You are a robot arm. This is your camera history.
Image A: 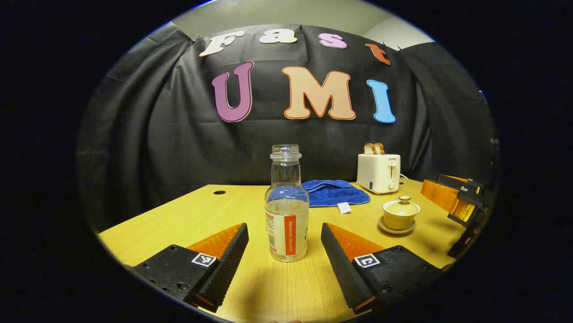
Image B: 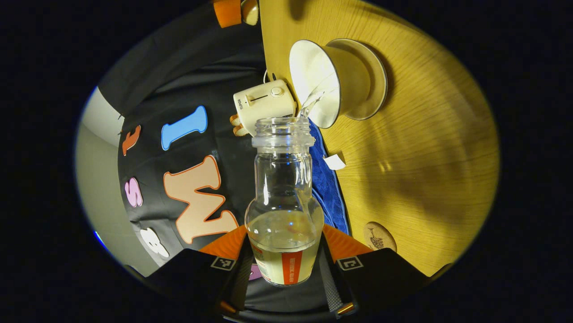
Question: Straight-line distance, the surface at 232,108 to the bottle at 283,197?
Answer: 514 millimetres

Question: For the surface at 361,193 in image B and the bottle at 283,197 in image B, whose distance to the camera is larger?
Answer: the surface at 361,193 in image B

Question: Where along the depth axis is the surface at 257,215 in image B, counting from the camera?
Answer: 94 millimetres

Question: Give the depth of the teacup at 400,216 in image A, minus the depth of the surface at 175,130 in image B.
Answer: -328 millimetres

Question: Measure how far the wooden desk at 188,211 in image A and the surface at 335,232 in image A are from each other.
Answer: 422 millimetres

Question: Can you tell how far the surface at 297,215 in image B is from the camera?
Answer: 90 millimetres

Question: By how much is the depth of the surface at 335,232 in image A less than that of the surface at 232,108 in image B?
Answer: 365 millimetres

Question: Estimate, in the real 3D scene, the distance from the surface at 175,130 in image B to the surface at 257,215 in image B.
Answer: 676 millimetres

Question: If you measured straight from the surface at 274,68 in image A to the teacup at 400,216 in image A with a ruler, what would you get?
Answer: 761 millimetres

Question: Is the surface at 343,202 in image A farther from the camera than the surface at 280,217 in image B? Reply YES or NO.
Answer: YES

